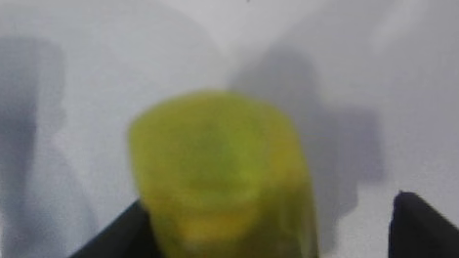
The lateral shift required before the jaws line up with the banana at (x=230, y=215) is 1.0 centimetres left.
